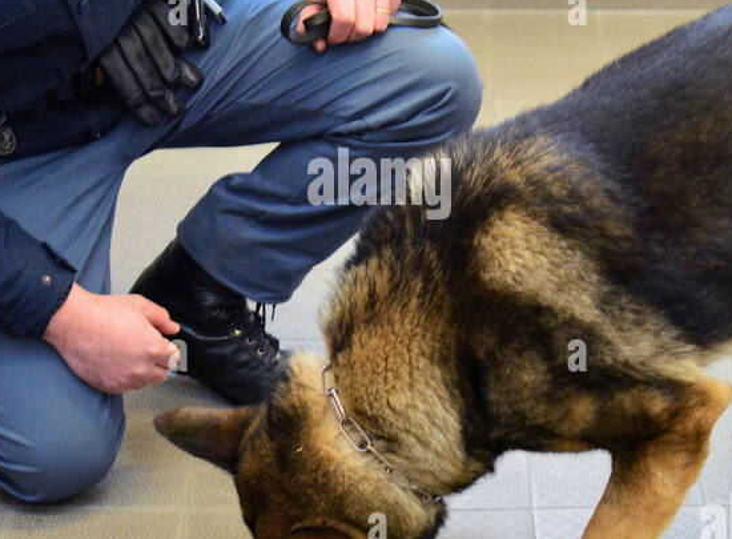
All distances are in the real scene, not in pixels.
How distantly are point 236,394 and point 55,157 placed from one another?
2.06ft

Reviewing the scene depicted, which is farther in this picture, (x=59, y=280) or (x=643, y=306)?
(x=59, y=280)

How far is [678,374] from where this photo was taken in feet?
8.54

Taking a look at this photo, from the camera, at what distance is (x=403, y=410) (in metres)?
2.53

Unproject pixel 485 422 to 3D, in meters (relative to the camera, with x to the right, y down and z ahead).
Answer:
(0.19, 0.24, 2.58)

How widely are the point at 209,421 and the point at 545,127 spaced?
0.74 m

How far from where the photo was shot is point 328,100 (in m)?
3.45

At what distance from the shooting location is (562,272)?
2533 millimetres

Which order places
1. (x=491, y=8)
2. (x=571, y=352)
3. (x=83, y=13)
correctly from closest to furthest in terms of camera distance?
(x=571, y=352)
(x=83, y=13)
(x=491, y=8)

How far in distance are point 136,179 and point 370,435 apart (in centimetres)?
188

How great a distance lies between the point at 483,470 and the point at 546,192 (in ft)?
1.53

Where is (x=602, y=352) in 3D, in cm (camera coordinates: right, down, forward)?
(37, 13, 255)

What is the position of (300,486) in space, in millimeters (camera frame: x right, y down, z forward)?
(-101, 334, 2498)

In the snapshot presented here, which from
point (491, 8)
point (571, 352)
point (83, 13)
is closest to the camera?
point (571, 352)

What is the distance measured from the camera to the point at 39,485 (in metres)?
3.10

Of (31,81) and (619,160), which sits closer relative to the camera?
(619,160)

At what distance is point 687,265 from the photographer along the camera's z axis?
2.60 meters

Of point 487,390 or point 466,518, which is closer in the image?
point 487,390

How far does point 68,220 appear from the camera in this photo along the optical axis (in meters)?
3.28

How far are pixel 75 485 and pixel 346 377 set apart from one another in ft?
2.68

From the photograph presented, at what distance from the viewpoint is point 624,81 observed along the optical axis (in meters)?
2.71

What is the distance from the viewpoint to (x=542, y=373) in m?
2.54

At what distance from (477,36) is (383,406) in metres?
2.59
